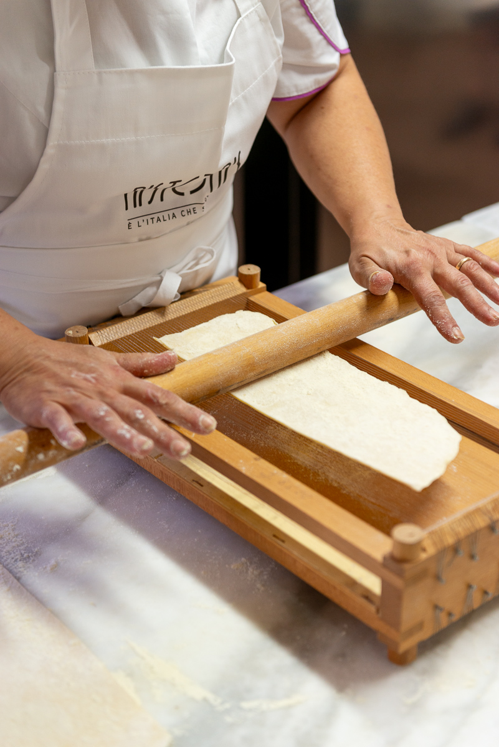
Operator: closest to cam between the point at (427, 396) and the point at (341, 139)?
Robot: The point at (427, 396)
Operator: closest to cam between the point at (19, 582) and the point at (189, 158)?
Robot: The point at (19, 582)
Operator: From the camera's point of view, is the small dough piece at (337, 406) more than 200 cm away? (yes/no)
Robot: No
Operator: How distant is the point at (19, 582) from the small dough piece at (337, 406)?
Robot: 33.0 cm
